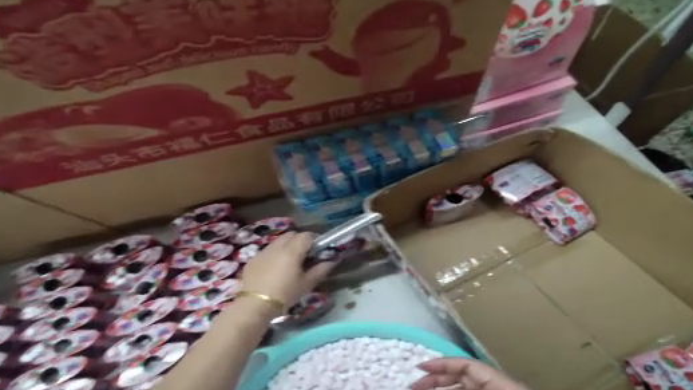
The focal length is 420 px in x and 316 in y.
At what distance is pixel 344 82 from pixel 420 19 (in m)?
0.102

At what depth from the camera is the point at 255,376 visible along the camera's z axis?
448mm

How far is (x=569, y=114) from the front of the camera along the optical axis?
0.683 metres

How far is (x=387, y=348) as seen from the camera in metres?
0.462

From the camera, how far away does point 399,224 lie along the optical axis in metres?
0.617

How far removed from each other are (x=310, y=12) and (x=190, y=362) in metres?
0.376

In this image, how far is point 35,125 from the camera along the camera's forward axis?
0.398m

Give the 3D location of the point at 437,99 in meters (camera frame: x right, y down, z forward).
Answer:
(0.113, -0.154, 0.502)

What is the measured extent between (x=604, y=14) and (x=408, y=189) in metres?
1.048

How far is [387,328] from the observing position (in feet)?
1.540

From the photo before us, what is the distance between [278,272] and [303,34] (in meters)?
0.295

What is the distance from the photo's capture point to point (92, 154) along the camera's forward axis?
1.513ft

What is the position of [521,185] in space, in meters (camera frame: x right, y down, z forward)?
(0.247, -0.018, 0.565)

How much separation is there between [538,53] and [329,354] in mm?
570

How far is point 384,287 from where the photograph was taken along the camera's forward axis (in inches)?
22.91

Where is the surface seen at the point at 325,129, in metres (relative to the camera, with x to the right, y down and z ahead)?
(-0.022, -0.101, 0.500)

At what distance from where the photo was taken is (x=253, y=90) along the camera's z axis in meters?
0.406

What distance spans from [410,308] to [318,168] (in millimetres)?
275
